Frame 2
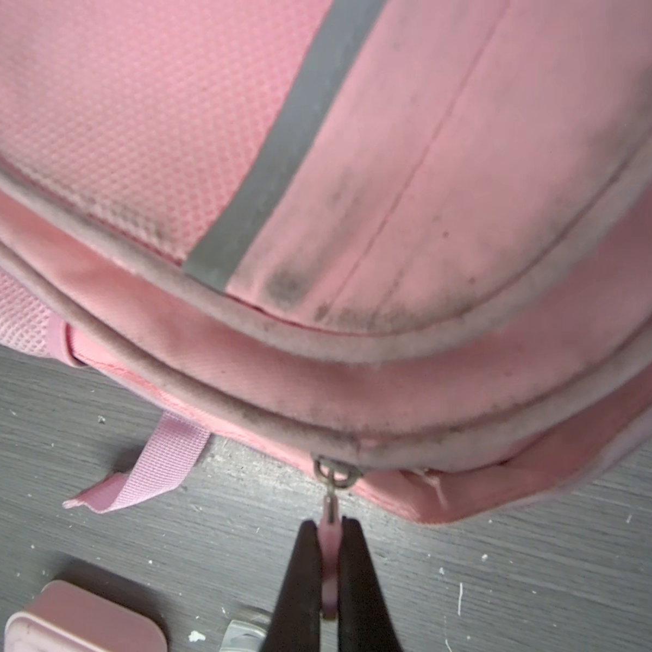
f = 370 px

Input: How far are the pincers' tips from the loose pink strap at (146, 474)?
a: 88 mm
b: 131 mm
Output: b
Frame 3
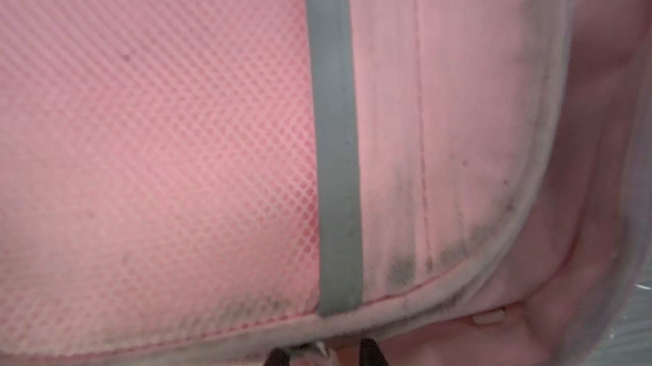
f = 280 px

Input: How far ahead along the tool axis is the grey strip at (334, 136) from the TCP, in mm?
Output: 9 mm
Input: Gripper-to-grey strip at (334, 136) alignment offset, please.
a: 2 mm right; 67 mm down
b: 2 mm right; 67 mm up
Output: b
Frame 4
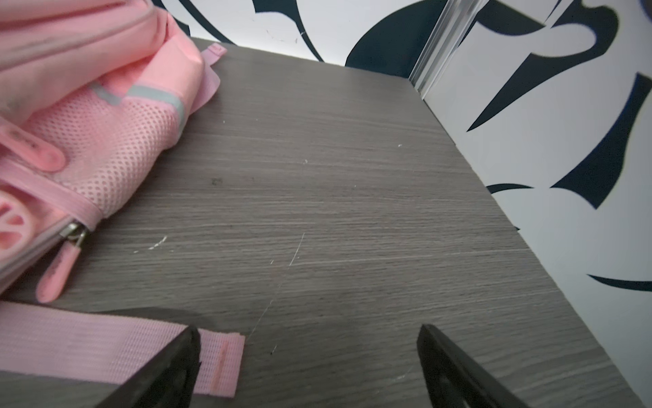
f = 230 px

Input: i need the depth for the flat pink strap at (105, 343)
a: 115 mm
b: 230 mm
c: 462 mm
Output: a
